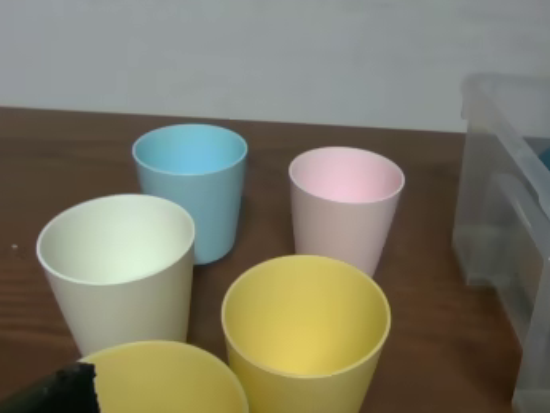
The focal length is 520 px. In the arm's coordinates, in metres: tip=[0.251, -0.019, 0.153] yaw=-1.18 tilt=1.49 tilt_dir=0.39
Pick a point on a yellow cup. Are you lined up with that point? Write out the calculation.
Yellow cup: at (305, 306)
Spot straight below the gripper: below the picture
Offset right in the picture ≈ -0.002 m
Offset up in the picture ≈ 0.144 m
Picture right, in the arm's axes = (cos(yaw), sin(yaw)) = (cos(-1.18), sin(-1.18)) = (0.381, -0.925)
Picture up, in the arm's axes = (-sin(yaw), cos(yaw)) = (0.925, 0.381)
Move = offset right × picture right + offset up × picture up = -0.002 × (0.381, -0.925) + 0.144 × (0.925, 0.381) = (0.132, 0.057) m
Target = tip + move = (0.251, -0.019) + (0.132, 0.057) = (0.383, 0.038) m
Distance to move = √(0.132² + 0.057²) = 0.144 m
Lined up (within 0.02 m)? 0.144 ≥ 0.02, so no
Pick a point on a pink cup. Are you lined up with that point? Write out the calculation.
Pink cup: at (348, 180)
Spot straight below the gripper: below the picture
Offset right in the picture ≈ 0.021 m
Offset up in the picture ≈ 0.265 m
Picture right, in the arm's axes = (cos(yaw), sin(yaw)) = (cos(-1.18), sin(-1.18)) = (0.381, -0.925)
Picture up, in the arm's axes = (-sin(yaw), cos(yaw)) = (0.925, 0.381)
Move = offset right × picture right + offset up × picture up = 0.021 × (0.381, -0.925) + 0.265 × (0.925, 0.381) = (0.253, 0.082) m
Target = tip + move = (0.251, -0.019) + (0.253, 0.082) = (0.504, 0.063) m
Distance to move = √(0.253² + 0.082²) = 0.266 m
Lined up (within 0.02 m)? 0.266 ≥ 0.02, so no
